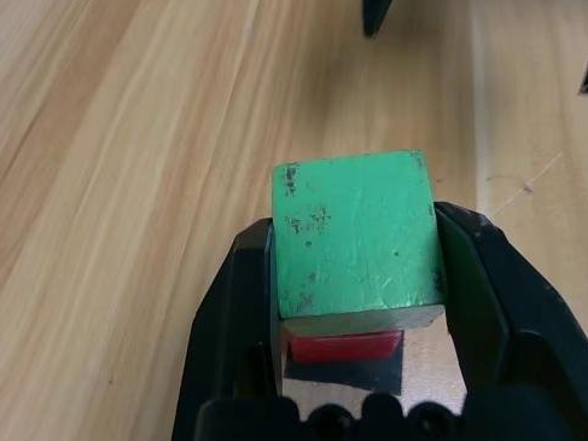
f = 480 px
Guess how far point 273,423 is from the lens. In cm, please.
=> 6.3 cm
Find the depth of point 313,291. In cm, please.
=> 11.3 cm
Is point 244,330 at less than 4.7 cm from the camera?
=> No
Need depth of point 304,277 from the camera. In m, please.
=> 0.115 m
